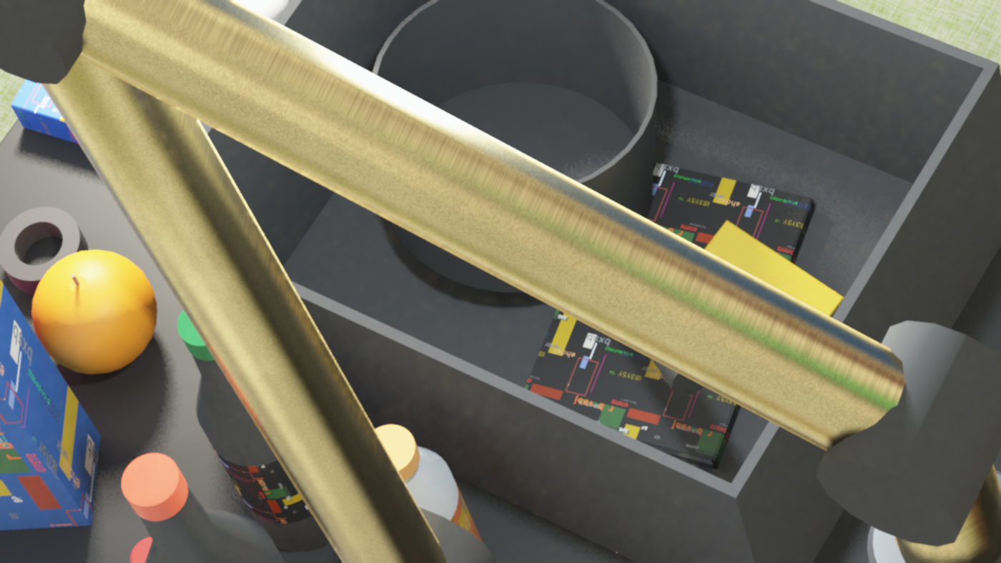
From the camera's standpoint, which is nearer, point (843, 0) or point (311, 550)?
point (311, 550)

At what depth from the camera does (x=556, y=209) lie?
1.307 metres

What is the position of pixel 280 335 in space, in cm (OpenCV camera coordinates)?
(-9.9, 2.4, 150.9)

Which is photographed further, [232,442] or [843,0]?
[843,0]

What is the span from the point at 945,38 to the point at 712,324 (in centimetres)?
195.2

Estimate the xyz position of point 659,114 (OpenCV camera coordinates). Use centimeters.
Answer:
(10.0, -10.4, 209.6)

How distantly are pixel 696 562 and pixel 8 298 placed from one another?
16.45 inches

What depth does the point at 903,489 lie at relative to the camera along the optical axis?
131.5 centimetres

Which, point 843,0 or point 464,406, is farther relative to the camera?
point 843,0

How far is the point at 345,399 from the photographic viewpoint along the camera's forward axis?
5.199 ft

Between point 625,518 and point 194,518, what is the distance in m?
0.291

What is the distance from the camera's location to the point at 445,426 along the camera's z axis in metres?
1.933

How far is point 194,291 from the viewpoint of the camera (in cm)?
146.4

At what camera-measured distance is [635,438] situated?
1971 mm

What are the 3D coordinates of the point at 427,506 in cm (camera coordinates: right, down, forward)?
(-4.1, 12.5, 185.7)

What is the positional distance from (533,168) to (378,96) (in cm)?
6.8

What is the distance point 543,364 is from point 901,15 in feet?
4.333

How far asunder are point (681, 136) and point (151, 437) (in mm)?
377

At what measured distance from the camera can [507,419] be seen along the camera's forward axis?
1862 millimetres

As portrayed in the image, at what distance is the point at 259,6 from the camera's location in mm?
2149

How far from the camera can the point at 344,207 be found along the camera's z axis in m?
2.106
